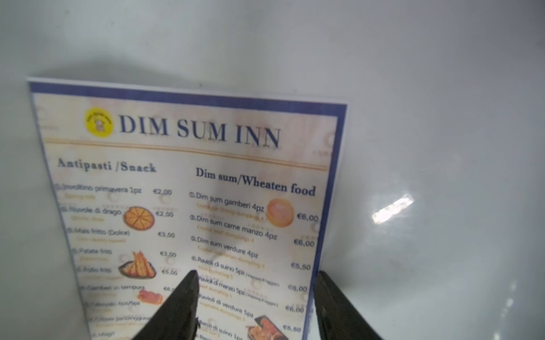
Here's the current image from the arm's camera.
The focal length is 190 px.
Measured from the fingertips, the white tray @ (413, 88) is 9.8 cm away.
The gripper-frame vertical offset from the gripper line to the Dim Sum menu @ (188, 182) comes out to 4.0 cm up.
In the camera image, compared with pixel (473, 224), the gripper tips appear lower.
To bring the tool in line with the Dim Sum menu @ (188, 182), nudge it left.
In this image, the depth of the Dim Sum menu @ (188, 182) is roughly 9.7 cm.
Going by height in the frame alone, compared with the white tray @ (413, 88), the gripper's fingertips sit lower.
